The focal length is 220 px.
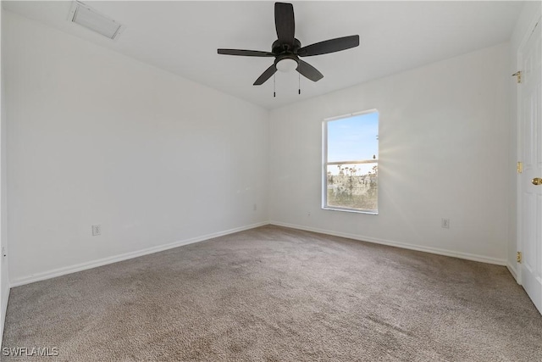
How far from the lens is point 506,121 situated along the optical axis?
2.58 meters

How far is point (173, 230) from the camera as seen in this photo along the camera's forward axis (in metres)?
3.35

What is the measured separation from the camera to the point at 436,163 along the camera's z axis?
3.02 meters

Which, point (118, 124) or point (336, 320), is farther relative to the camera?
point (118, 124)

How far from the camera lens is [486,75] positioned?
2686 millimetres

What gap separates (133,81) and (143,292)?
8.38 feet

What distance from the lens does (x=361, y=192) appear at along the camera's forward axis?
3807mm

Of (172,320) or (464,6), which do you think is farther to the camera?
(464,6)

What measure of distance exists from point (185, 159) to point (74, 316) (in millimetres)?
2292

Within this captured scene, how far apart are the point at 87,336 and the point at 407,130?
402cm

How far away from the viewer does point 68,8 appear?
6.92 feet

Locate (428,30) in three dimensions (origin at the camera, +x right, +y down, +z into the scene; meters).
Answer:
(1.66, -1.58, 2.36)

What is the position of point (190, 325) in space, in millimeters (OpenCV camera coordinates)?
(-556, 1000, 1562)

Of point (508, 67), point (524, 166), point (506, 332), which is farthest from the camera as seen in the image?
point (508, 67)

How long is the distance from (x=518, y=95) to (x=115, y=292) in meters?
4.23

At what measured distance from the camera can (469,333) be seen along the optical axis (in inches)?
57.7

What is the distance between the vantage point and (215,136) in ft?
12.9

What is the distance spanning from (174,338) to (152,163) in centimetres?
236

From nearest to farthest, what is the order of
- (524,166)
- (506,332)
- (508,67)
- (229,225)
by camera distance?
1. (506,332)
2. (524,166)
3. (508,67)
4. (229,225)

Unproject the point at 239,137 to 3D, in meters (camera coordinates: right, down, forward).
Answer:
(-0.62, -0.84, 4.36)

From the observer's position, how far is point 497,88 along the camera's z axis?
2627 millimetres

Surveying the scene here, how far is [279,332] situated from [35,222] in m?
2.60

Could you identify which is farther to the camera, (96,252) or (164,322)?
(96,252)
